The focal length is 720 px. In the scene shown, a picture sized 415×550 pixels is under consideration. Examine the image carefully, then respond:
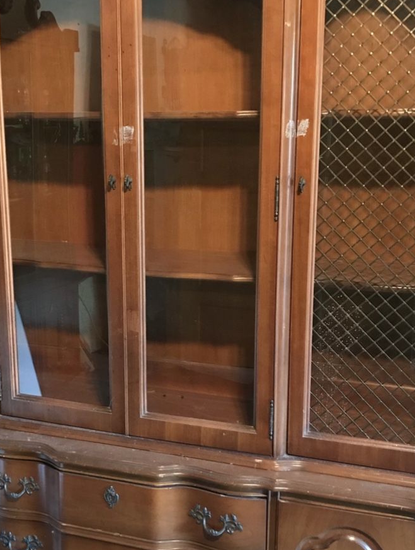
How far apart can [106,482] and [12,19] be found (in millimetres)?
1101

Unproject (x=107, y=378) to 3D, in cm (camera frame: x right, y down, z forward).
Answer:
(-24, 25, 173)

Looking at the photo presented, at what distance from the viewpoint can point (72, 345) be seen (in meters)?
1.82

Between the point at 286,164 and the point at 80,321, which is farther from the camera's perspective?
the point at 80,321

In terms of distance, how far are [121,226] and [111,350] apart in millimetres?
301

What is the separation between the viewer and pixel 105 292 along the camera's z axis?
5.58 ft

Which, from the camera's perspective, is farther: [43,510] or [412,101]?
[43,510]

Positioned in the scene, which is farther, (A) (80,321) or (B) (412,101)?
(A) (80,321)

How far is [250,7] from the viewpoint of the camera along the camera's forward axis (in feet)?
4.93

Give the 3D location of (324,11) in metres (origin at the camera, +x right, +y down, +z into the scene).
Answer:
(0.23, -0.51, 1.44)

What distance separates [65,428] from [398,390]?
795 millimetres

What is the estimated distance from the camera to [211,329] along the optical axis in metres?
1.73

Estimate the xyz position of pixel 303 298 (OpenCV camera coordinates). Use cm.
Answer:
(20, 5, 156)

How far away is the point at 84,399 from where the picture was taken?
177 cm

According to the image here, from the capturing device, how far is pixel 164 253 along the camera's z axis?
171cm

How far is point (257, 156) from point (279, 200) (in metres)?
0.11

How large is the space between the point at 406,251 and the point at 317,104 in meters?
0.36

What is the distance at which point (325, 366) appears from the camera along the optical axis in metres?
1.60

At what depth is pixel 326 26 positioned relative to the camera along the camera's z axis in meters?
1.46

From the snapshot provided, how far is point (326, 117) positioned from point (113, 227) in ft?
1.71

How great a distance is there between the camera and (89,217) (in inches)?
68.5
